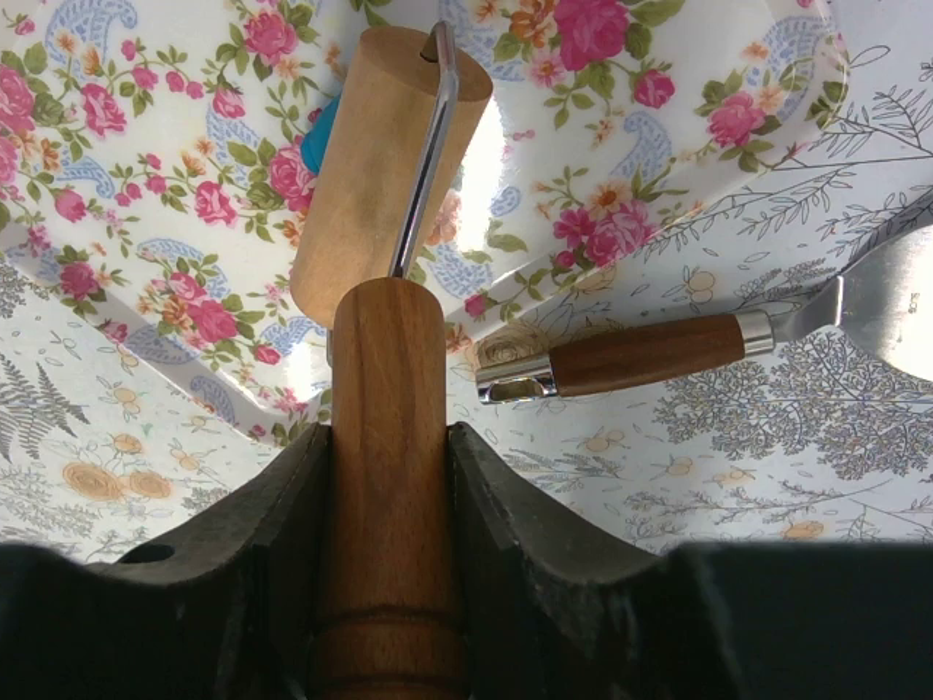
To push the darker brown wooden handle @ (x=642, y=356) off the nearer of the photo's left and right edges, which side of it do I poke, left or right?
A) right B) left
B
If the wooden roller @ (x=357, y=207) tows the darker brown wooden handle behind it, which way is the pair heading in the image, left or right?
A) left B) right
A
